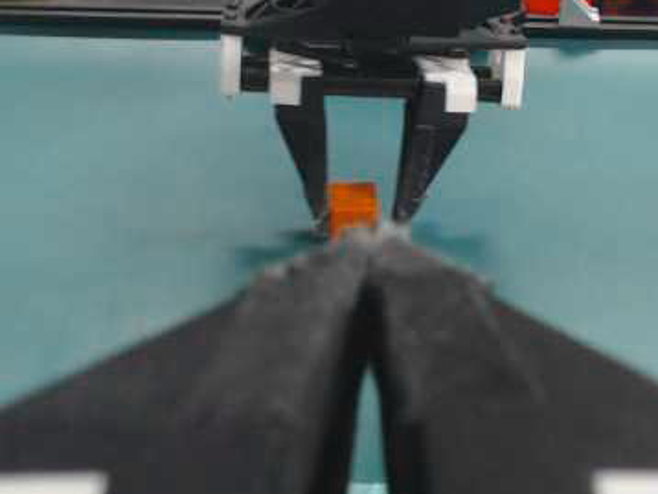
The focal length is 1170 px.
* **camera-to-surface at 45,133 distance (inches):** 27.8
* **the surface at 102,118 distance from viewpoint (inches):** 28.4
* **camera-to-surface at 657,316 distance (inches):** 22.7
* **shallower of the surface at 324,33 and the surface at 590,202:** surface at 324,33
* **larger camera distance the surface at 109,184 or the surface at 269,327:** surface at 109,184
* **range the surface at 657,316 to the surface at 324,33 (inches):** 8.6
* **the surface at 269,327 / the surface at 102,118 distance (inches):** 25.9
